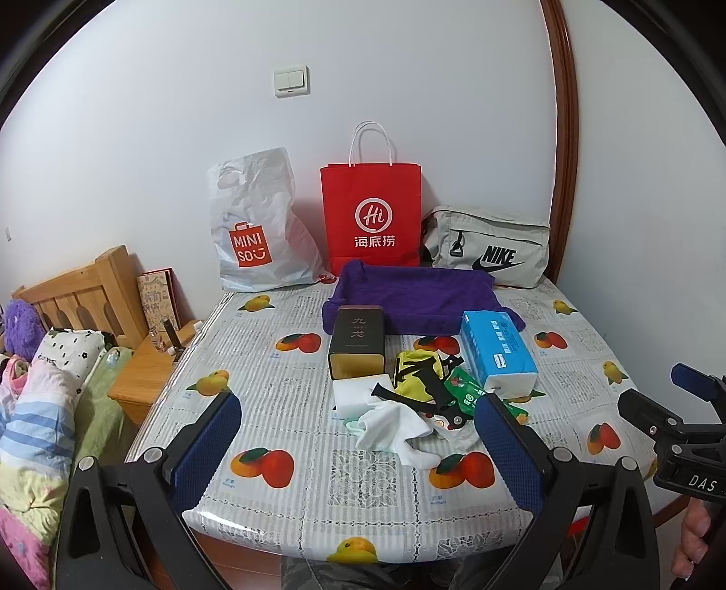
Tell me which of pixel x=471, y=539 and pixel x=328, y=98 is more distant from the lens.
pixel x=328, y=98

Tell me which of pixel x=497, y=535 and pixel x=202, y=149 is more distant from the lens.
pixel x=202, y=149

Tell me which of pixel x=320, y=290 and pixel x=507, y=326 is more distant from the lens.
pixel x=320, y=290

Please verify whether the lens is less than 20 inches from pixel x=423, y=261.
no

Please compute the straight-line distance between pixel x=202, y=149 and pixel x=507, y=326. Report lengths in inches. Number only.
33.6

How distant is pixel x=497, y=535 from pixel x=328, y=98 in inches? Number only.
35.1

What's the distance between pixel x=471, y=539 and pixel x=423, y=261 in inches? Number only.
26.3

